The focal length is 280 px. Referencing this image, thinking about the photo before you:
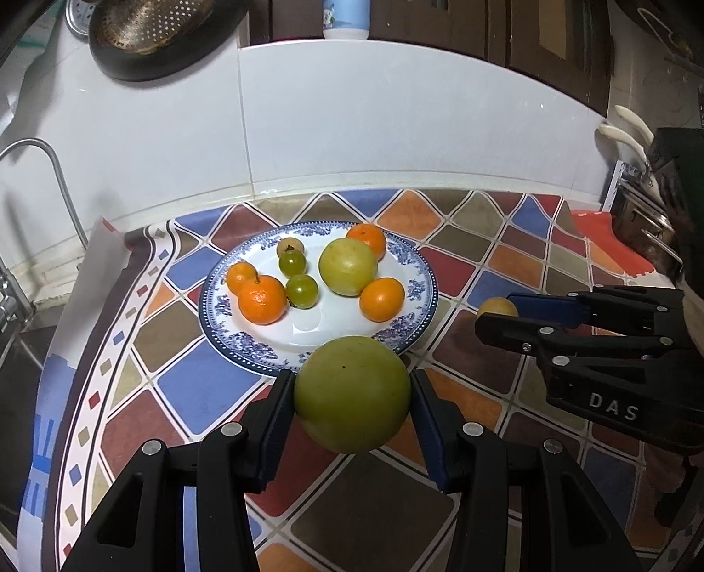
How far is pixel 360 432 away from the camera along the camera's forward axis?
8.9cm

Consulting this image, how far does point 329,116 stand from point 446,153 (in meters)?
0.174

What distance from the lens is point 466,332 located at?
22.1cm

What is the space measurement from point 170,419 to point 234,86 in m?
0.348

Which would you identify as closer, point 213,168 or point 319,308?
point 319,308

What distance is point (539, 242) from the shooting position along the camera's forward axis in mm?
350

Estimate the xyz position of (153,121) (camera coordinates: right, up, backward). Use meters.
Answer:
(-0.250, 0.214, -0.246)

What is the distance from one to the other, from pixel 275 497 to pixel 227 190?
1.146 feet

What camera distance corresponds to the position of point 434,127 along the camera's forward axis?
0.334 meters

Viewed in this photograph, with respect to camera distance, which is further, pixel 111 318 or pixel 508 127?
pixel 508 127

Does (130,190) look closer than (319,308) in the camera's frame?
No

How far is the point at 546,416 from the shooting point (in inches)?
6.07

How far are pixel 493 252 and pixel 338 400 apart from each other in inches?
11.97

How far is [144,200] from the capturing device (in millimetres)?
308

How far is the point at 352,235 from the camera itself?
276 mm

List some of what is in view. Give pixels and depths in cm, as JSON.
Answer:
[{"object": "plate", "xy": [419, 286], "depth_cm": 25.0}, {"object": "big green fruit", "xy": [353, 394], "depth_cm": 9.2}]

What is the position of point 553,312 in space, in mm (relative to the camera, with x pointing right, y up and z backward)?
(122, -14, -140)

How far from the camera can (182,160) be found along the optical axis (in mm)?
294
